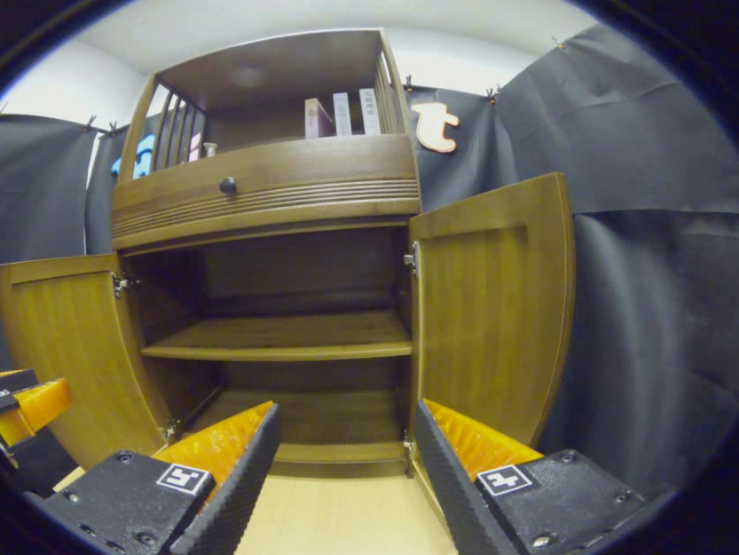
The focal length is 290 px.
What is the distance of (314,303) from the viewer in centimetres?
75.0

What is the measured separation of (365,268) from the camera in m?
0.749

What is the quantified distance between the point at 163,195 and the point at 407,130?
427 mm

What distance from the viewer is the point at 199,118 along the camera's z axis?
27.60 inches

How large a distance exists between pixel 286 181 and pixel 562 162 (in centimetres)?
83.8

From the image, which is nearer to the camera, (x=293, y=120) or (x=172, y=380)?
(x=172, y=380)

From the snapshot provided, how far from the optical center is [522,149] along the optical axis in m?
0.888

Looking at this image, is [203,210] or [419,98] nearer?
[203,210]

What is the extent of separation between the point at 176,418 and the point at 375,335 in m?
0.531

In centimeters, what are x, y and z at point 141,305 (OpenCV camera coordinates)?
(-46.3, 5.7, 44.0)

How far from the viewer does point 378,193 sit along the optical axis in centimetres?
40.1

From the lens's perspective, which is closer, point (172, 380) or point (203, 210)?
point (203, 210)

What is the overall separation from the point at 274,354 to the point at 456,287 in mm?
298

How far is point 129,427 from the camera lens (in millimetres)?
324

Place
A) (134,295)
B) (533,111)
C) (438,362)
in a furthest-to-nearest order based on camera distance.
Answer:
(533,111), (134,295), (438,362)

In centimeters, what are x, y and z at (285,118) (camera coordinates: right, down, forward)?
(-25.8, -59.2, 75.9)

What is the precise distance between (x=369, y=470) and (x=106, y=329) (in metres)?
0.666

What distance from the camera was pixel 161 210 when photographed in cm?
37.9

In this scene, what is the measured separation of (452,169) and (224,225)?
0.890 m

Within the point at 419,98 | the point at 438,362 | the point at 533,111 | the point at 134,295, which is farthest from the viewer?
the point at 419,98

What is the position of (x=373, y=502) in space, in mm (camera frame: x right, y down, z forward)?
(22, 531, 418)

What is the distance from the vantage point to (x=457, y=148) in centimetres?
98.6

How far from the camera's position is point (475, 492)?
60 mm
